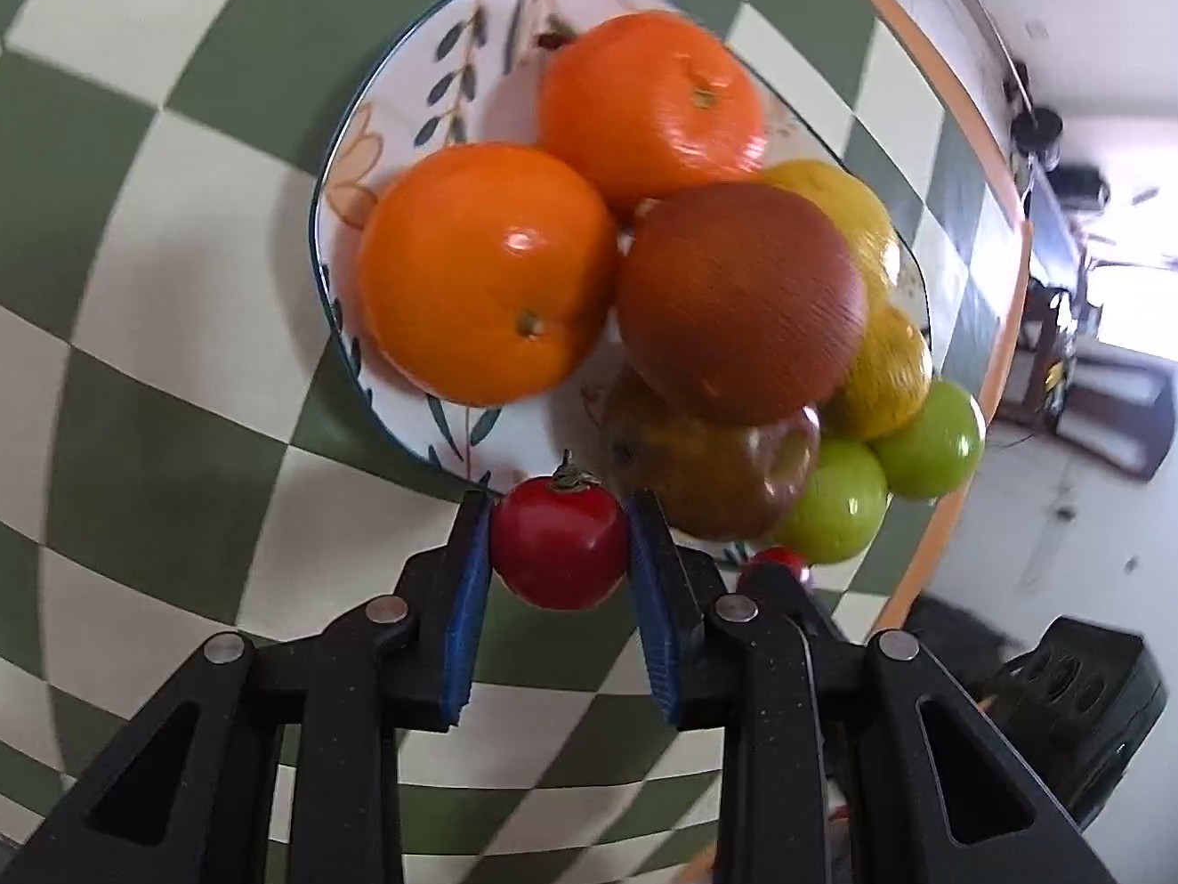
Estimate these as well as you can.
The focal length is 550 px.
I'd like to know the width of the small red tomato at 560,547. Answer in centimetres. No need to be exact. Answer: 3
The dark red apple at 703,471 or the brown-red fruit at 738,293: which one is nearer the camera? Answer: brown-red fruit
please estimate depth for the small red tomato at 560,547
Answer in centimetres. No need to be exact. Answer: 11
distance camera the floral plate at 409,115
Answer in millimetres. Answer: 131
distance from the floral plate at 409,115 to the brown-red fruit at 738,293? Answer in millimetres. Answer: 96
